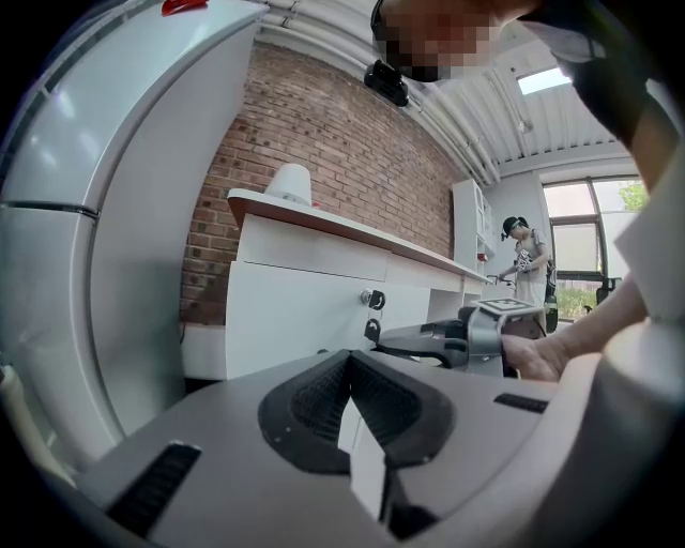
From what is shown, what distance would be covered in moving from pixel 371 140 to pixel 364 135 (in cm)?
7.1

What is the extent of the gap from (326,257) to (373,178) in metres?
0.993

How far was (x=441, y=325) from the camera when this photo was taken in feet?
0.519

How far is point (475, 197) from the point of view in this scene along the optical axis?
1.312m

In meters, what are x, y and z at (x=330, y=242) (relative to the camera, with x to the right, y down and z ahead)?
(-0.025, -0.058, 0.303)

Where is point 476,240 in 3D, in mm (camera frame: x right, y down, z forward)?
(1296, -315, 1296)

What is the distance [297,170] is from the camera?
0.580 meters

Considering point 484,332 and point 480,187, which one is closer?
point 484,332

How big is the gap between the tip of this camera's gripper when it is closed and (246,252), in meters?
0.218

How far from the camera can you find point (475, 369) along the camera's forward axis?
3.70 inches

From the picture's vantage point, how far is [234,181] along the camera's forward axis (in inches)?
24.68

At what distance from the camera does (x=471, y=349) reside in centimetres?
10.5

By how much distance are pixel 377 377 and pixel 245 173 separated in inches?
36.62

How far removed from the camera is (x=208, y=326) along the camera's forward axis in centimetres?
57.6

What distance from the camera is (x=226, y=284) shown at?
2.084 ft

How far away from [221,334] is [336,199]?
0.914 meters

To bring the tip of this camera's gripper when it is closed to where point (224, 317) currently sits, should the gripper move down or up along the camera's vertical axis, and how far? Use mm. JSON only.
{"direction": "down", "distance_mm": 151}

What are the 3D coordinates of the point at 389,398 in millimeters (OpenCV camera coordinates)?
(22, 60, 63)

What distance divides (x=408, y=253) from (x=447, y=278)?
315 millimetres

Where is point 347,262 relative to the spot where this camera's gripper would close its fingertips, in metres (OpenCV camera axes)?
(0.000, -0.073, 0.214)

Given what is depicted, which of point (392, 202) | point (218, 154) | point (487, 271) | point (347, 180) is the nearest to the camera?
point (218, 154)

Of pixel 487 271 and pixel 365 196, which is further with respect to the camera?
pixel 487 271

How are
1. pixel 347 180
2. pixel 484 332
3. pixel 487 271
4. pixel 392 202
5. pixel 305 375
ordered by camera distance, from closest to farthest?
1. pixel 305 375
2. pixel 484 332
3. pixel 347 180
4. pixel 392 202
5. pixel 487 271

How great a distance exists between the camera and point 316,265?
0.291 meters

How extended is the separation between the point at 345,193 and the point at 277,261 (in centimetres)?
82.2

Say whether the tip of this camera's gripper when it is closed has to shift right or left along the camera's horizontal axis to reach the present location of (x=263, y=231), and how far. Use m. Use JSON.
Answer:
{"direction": "left", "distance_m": 0.137}

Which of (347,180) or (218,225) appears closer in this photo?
(218,225)
